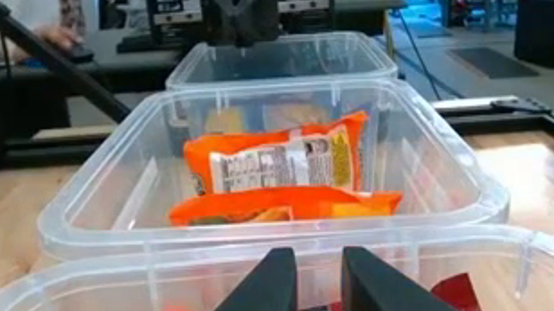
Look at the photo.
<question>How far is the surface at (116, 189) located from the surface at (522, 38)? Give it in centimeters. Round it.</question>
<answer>Straight line: 533 centimeters.</answer>
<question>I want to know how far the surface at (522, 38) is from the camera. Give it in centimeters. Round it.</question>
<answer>About 505 centimeters from the camera.</answer>
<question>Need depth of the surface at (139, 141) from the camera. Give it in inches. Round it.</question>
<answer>14 inches or so.</answer>
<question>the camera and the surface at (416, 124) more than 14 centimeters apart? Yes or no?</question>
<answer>yes</answer>
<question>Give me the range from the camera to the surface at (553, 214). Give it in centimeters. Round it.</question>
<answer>Roughly 54 centimeters.</answer>
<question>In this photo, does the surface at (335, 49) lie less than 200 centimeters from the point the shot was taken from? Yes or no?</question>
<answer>yes</answer>
